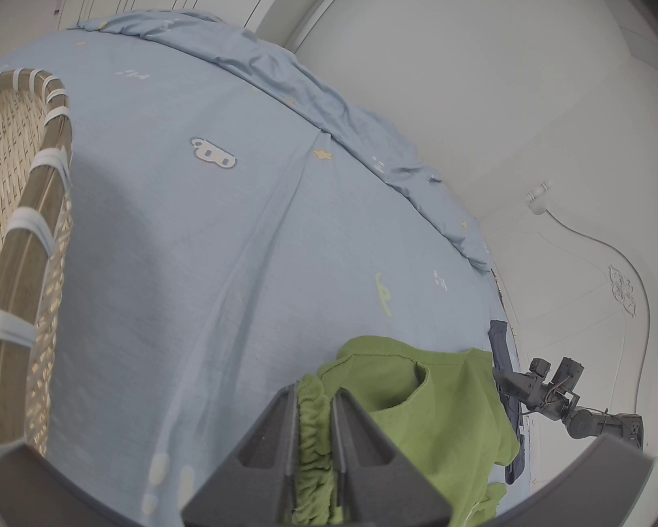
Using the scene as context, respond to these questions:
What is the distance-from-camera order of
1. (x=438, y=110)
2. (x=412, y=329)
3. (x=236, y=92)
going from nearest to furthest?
1. (x=412, y=329)
2. (x=236, y=92)
3. (x=438, y=110)

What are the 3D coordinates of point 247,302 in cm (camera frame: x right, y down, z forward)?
(-5.1, 2.4, 12.5)

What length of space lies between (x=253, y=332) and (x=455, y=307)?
1.235 ft

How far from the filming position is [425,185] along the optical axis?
52.7 centimetres

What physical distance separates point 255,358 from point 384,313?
0.466ft

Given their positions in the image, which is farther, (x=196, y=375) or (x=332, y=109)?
(x=332, y=109)

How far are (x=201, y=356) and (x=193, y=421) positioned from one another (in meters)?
0.033

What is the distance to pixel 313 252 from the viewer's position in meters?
0.190

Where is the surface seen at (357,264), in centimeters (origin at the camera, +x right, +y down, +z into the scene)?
(3.1, 0.1, 22.3)

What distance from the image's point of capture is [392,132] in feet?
1.938

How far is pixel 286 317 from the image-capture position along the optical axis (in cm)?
13.9

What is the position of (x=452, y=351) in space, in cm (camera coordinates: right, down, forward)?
(18.8, 12.9, 27.6)

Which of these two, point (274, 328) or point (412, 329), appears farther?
point (412, 329)

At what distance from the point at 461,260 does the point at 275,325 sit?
0.652 m

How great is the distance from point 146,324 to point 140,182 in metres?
0.106

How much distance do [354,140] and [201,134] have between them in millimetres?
329

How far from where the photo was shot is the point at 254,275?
0.139 m

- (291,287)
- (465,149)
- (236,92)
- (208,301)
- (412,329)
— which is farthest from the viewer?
(465,149)

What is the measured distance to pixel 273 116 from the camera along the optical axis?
11.81 inches

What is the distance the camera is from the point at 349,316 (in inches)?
6.99

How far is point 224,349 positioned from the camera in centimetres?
10.1

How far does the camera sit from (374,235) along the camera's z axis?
11.16 inches

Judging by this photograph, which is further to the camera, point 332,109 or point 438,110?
point 438,110
